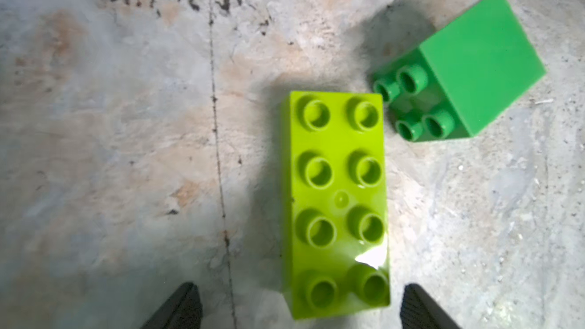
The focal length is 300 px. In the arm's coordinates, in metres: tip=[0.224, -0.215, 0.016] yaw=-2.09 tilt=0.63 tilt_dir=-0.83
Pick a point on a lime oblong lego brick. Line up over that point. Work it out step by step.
Lime oblong lego brick: pixel (336, 204)
Where the gripper would land: (300, 292)
Offset right in the picture ≈ 0.010 m
Offset up in the picture ≈ 0.025 m
Picture right, in the arm's axes = (cos(yaw), sin(yaw)) = (cos(-2.09), sin(-2.09)) = (-0.496, -0.868)
Picture up, in the arm's axes = (-sin(yaw), cos(yaw)) = (0.868, -0.496)
Move = offset right × picture right + offset up × picture up = 0.010 × (-0.496, -0.868) + 0.025 × (0.868, -0.496) = (0.017, -0.021) m
Target = tip + move = (0.224, -0.215) + (0.017, -0.021) = (0.241, -0.236) m
Length of the move = √(0.017² + (-0.021)²) = 0.027 m
Lined up before moving (within 0.02 m)? 0.027 ≥ 0.02, so no
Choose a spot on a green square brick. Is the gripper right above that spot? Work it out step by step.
Green square brick: pixel (466, 71)
Where the gripper would land: (300, 292)
Offset right in the picture ≈ 0.051 m
Offset up in the picture ≈ 0.065 m
Picture right, in the arm's axes = (cos(yaw), sin(yaw)) = (cos(-2.09), sin(-2.09)) = (-0.496, -0.868)
Picture up, in the arm's axes = (-sin(yaw), cos(yaw)) = (0.868, -0.496)
Move = offset right × picture right + offset up × picture up = 0.051 × (-0.496, -0.868) + 0.065 × (0.868, -0.496) = (0.031, -0.077) m
Target = tip + move = (0.224, -0.215) + (0.031, -0.077) = (0.255, -0.292) m
Length of the move = √(0.031² + (-0.077)²) = 0.083 m
Lined up (within 0.02 m)? 0.083 ≥ 0.02, so no
